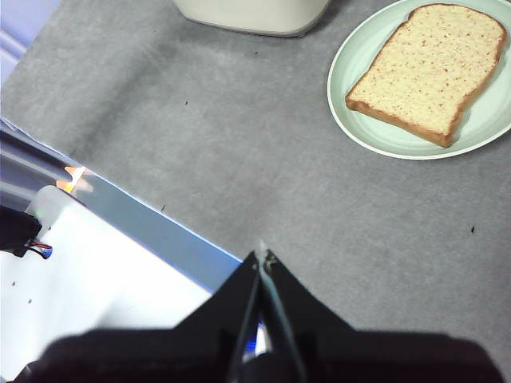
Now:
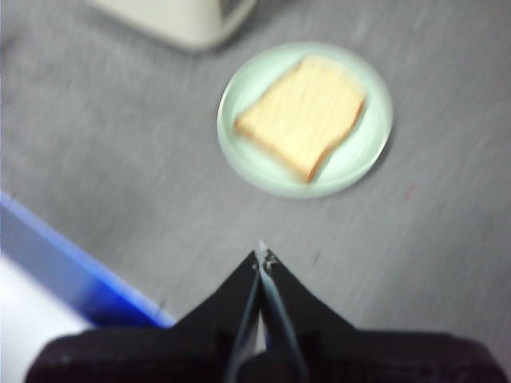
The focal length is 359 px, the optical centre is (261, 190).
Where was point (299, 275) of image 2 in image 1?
[451, 252]
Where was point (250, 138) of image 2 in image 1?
[366, 111]
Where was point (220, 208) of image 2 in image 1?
[347, 191]
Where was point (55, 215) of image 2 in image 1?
[197, 220]
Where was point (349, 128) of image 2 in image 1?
[487, 76]
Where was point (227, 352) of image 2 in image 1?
on the gripper
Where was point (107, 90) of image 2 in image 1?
[220, 98]
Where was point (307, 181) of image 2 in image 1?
[445, 145]
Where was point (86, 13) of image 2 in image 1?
[189, 31]
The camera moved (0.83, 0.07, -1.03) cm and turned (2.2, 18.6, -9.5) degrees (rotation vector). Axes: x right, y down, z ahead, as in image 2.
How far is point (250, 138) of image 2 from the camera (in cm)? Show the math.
Match in image 1: (366, 111)
Lens distortion: small
Corrected for the turn = (366, 111) rotated by (-2.2, -18.6, 9.5) degrees = (257, 137)
Parallax in x = 257 - 250 = 7 px, too small to triangulate
Estimated depth ≈ 42.3 cm
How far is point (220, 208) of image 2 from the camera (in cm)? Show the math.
Match in image 1: (347, 191)
Lens distortion: small
Corrected for the turn = (347, 191) rotated by (-2.2, -18.6, 9.5) degrees = (227, 209)
Parallax in x = 227 - 220 = 7 px, too small to triangulate
Estimated depth ≈ 40.1 cm
